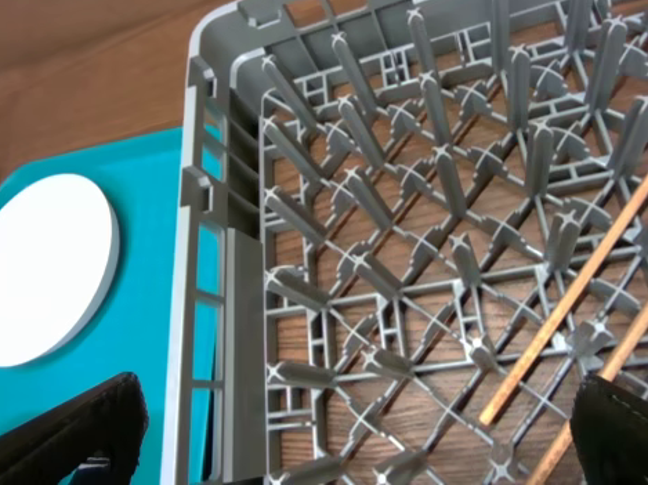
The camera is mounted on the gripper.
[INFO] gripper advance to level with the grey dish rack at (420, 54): 27.9 centimetres
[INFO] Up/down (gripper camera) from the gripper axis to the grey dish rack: Up
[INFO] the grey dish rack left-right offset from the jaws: Right 4.5 centimetres
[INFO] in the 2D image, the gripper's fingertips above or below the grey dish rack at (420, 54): Below
